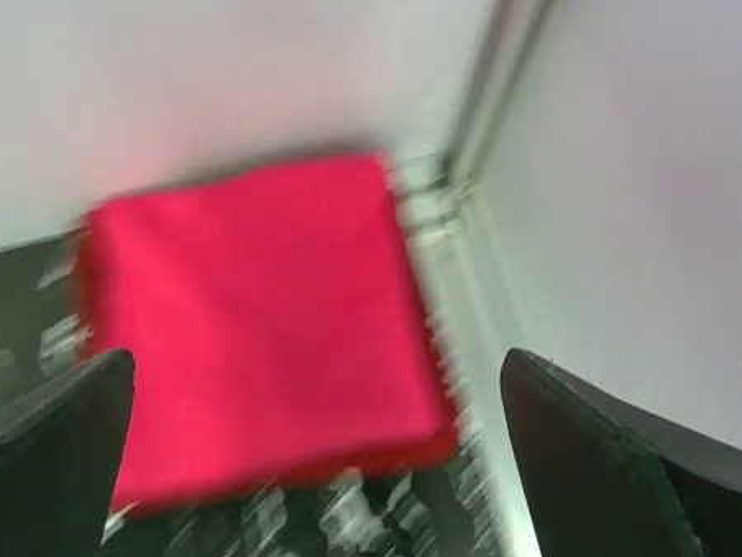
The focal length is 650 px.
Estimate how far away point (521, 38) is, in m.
0.342
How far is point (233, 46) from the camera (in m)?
0.341
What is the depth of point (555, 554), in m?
0.118
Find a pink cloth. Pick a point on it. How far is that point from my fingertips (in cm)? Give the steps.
Where the fingertips would meet: at (315, 365), depth ≈ 14.9 cm
Pink cloth: at (260, 294), depth ≈ 45.3 cm
Ahead = object depth - fingertip depth = 45.3 - 14.9 = 30.4 cm
Right of the fingertips ≈ -4.3 cm
Down from the fingertips ≈ -1.0 cm
Straight-line distance = √(ahead² + right² + down²) = √(30.4² + (-4.3)² + (-1.0)²) = 30.7 cm
